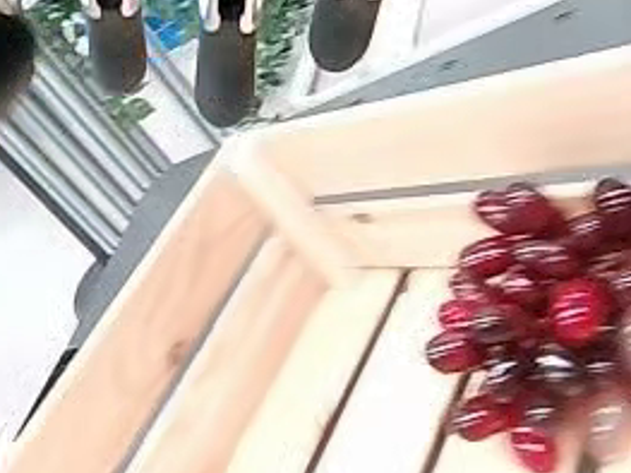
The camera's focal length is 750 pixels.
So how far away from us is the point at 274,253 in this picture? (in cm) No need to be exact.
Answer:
about 43 cm
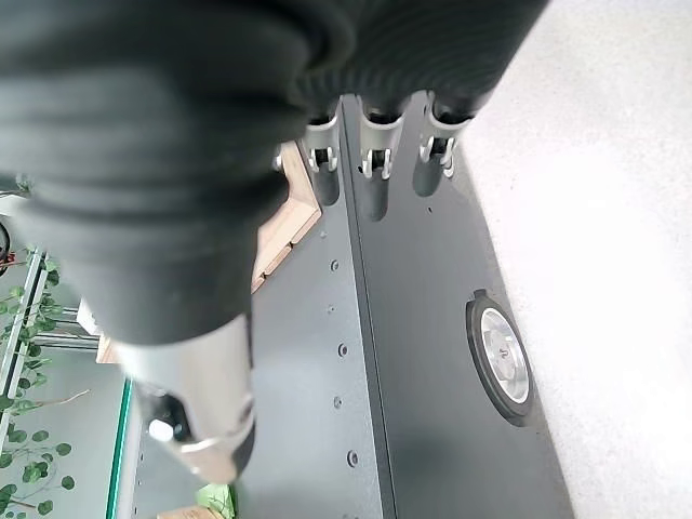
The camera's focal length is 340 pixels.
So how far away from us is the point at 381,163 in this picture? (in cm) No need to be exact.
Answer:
about 16 cm
